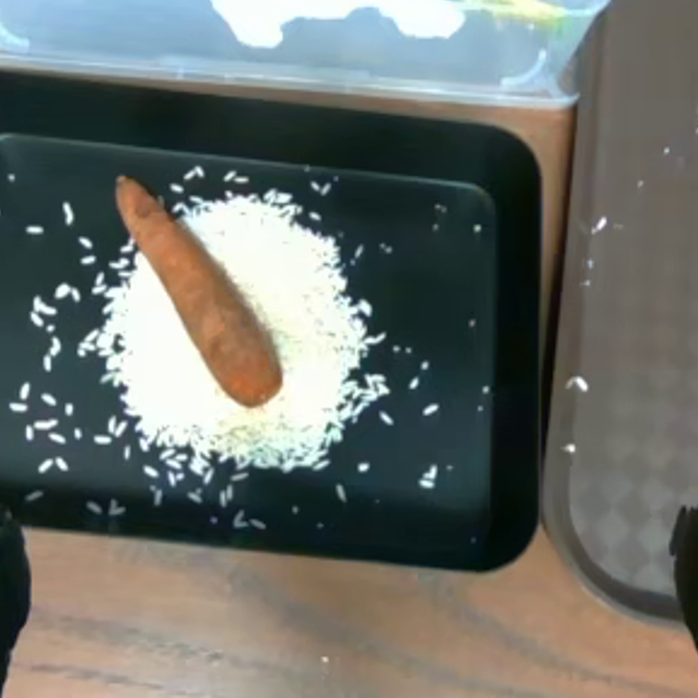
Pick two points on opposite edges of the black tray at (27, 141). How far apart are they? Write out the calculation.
Physical span ≈ 19.1 cm
Edge pixels: (164, 537), (209, 97)
Apparent span = sqrt((209 - 164)^2 + (537 - 97)^2) = 442 px
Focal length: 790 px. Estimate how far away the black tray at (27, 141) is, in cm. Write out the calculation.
Depth = focal length * physical span / apparent span = 790 * 19.1 / 442 = 34.1 cm
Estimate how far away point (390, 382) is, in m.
0.342
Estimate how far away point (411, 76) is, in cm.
39.2
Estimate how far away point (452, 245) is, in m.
0.368
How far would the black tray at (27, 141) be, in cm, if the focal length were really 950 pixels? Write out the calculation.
Depth = focal length * physical span / apparent span = 950 * 19.1 / 442 = 41.1 cm
